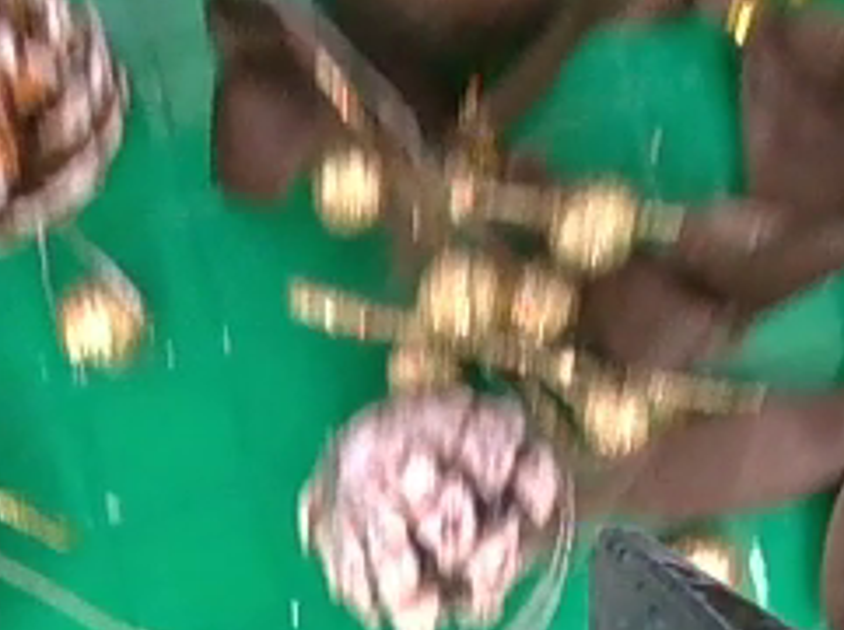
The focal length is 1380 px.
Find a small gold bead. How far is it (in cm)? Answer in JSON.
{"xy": [344, 187], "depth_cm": 21.9}
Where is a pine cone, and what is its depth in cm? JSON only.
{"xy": [432, 502], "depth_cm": 21.5}
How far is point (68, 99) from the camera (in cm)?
21.5
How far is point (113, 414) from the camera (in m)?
0.248
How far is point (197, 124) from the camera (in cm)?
24.5
